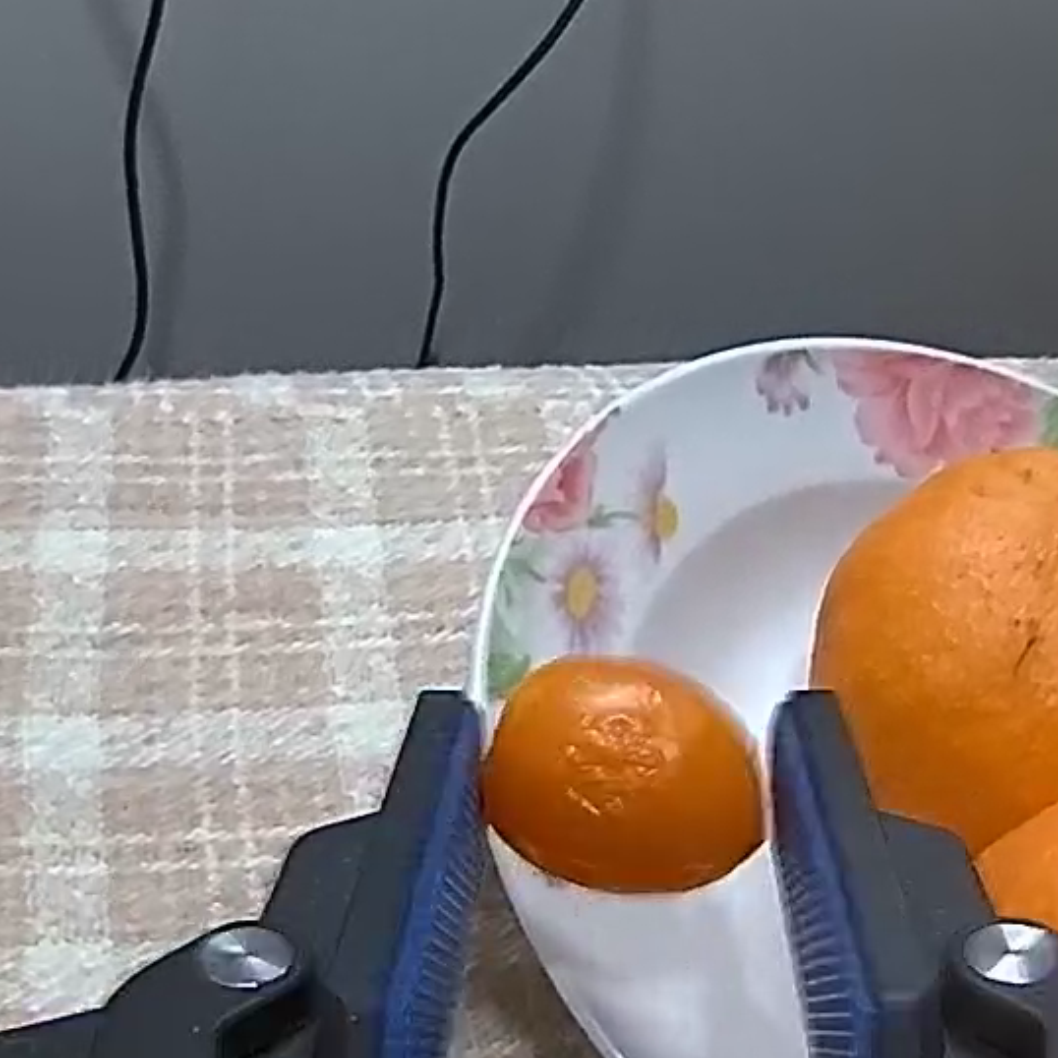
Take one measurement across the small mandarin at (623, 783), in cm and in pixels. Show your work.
Actual size ≈ 2.3 cm
Edges: (623, 659), (623, 893)
Size in pixels = 893 − 659 = 234 px
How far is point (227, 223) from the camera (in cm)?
41.1
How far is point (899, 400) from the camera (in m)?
0.233
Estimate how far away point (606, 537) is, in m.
0.189
